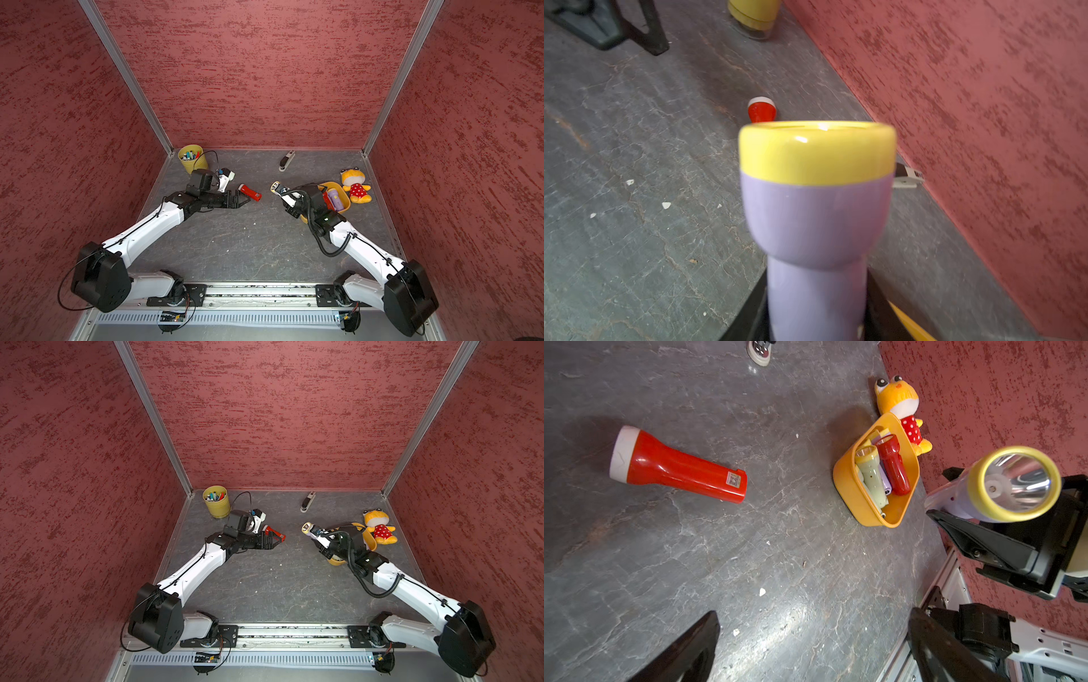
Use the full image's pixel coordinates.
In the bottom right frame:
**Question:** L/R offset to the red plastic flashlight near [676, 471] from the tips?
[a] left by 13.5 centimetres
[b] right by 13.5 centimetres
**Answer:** a

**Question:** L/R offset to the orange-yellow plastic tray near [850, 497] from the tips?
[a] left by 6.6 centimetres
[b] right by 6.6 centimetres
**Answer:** b

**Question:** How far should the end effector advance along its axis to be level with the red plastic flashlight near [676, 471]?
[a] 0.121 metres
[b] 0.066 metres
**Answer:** a

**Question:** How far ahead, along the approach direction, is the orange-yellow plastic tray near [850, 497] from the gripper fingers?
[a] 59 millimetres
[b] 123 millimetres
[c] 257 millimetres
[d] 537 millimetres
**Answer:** c

